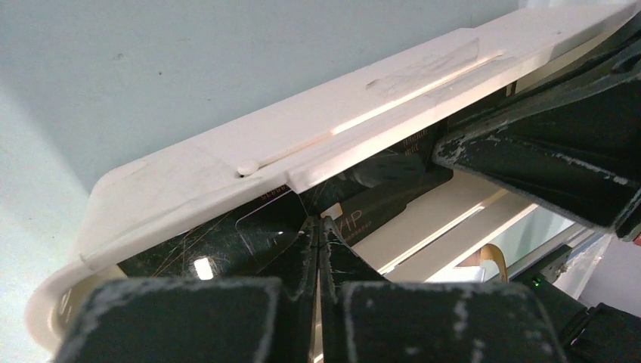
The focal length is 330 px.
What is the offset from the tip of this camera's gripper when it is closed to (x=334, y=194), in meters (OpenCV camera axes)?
(0.007, -0.013, 0.005)

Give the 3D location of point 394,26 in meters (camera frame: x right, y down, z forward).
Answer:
(0.034, -0.075, 0.156)

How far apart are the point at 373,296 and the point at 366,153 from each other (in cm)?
6.8

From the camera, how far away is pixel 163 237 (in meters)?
0.080

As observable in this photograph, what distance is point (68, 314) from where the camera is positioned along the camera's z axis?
0.252ft

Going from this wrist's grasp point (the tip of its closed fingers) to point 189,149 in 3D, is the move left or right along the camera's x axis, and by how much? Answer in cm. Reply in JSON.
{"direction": "left", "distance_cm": 4.8}

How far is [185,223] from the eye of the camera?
81mm

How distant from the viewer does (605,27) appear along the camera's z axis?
14.2cm

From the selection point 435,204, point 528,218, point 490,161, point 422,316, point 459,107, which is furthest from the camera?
point 528,218

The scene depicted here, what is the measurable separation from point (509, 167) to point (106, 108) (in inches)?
6.64

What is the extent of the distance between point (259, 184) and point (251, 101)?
62mm

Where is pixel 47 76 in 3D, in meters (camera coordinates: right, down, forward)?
(-0.086, -0.033, 0.100)

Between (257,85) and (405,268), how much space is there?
11.1 centimetres

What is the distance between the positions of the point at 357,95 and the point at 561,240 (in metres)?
0.458

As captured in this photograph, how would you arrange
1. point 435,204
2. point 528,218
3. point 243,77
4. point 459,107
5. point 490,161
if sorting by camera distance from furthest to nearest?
1. point 528,218
2. point 435,204
3. point 490,161
4. point 243,77
5. point 459,107

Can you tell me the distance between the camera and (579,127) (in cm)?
13.0

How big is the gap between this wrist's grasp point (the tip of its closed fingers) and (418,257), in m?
0.055

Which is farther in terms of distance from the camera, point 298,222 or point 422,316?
point 298,222

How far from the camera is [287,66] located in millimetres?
138

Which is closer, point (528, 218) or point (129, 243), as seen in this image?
point (129, 243)

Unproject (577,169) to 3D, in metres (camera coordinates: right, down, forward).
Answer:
(0.108, -0.005, 0.137)

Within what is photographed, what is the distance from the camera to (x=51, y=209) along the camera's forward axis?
116mm

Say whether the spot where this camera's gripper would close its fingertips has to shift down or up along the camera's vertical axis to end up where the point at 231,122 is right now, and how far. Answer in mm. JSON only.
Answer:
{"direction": "up", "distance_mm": 43}

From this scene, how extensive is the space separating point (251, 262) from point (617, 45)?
0.564ft

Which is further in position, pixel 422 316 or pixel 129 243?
pixel 129 243

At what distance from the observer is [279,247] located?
148 mm

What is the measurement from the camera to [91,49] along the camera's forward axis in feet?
0.336
